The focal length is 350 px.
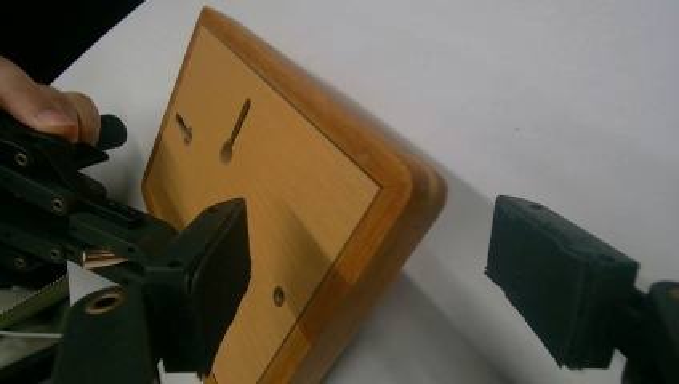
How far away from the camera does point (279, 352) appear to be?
0.12 m

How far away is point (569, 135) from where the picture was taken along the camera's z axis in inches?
5.77

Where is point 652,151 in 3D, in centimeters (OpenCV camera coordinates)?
(11.9, -1.5, 13.1)

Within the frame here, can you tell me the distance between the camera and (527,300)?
80 mm

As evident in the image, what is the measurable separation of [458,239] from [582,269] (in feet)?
0.27

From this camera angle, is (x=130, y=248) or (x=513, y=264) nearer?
(x=513, y=264)

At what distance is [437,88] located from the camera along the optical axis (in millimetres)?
188

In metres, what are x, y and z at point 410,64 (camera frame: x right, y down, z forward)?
(0.042, -0.075, 0.205)

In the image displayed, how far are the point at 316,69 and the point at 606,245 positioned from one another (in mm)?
208

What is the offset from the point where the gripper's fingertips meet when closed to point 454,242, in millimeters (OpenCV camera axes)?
(39, 15, 32)

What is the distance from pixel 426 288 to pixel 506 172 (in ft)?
0.20

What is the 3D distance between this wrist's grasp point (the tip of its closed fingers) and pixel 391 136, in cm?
8.3

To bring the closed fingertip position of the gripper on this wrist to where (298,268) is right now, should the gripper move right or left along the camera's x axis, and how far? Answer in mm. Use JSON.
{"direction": "left", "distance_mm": 23}

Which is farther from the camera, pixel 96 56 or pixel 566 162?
pixel 96 56

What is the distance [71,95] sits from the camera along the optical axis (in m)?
0.20

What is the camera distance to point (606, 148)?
13.8cm

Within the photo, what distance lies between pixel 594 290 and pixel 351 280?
60 mm

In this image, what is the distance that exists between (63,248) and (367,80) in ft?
0.59

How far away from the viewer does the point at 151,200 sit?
0.21 meters

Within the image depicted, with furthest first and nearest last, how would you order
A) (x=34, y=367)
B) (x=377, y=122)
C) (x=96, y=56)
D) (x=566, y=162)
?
(x=96, y=56)
(x=34, y=367)
(x=377, y=122)
(x=566, y=162)

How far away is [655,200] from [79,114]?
27.5cm

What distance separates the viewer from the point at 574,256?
64 millimetres

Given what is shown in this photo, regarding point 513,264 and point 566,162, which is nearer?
point 513,264

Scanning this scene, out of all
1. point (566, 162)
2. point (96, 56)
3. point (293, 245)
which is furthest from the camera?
point (96, 56)

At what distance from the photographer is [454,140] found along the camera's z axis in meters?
0.17

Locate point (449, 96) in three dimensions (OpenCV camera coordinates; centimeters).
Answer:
(5.8, -5.0, 18.2)

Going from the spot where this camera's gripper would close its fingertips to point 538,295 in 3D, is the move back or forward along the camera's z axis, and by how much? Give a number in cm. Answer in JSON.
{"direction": "back", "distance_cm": 3.7}
